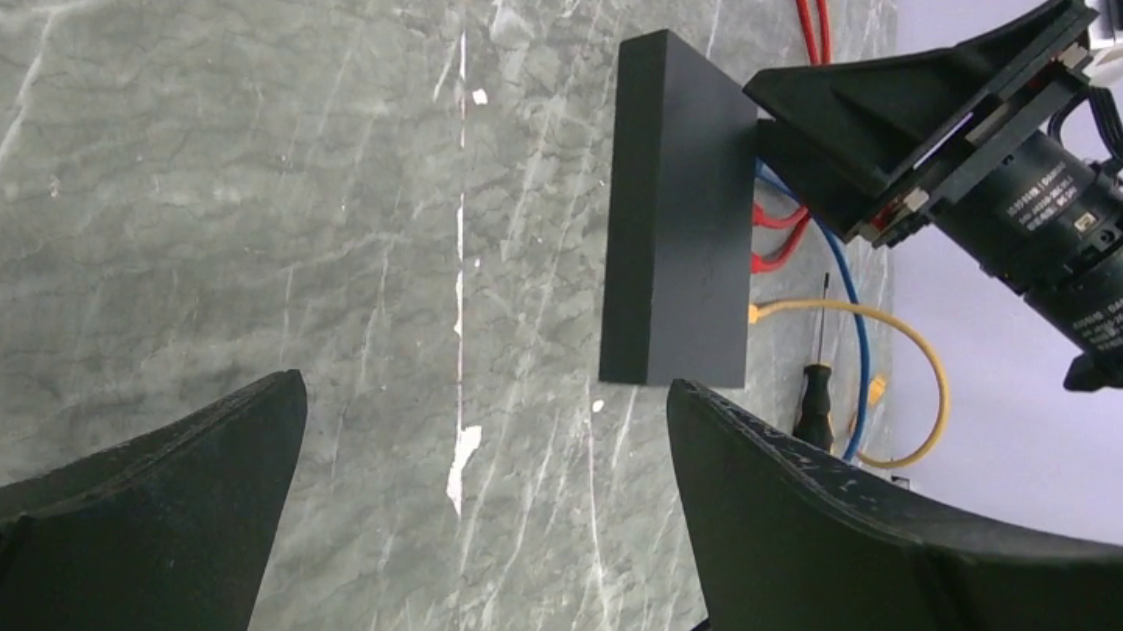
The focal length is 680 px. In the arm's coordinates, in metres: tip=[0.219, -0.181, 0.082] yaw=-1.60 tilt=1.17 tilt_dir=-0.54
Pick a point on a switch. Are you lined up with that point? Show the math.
Switch: pixel (678, 212)
Going straight down, the gripper lands at: (305, 376)
Offset right in the image ≈ 0.168 m
Offset up in the image ≈ 0.069 m
Image right, in the arm's axes = (cos(yaw), sin(yaw)) = (cos(-1.60), sin(-1.60)) = (-0.029, -1.000)
Image up, in the arm's axes = (-sin(yaw), cos(yaw)) = (1.000, -0.029)
Move = offset right × image right + offset up × image up = 0.168 × (-0.029, -1.000) + 0.069 × (1.000, -0.029) = (0.064, -0.170) m
Goal = tip + move = (0.219, -0.181) + (0.064, -0.170) = (0.283, -0.351) m
Length of the move = √(0.064² + (-0.170)²) = 0.182 m
Lined up (within 0.02 m)? 0.182 ≥ 0.02, so no
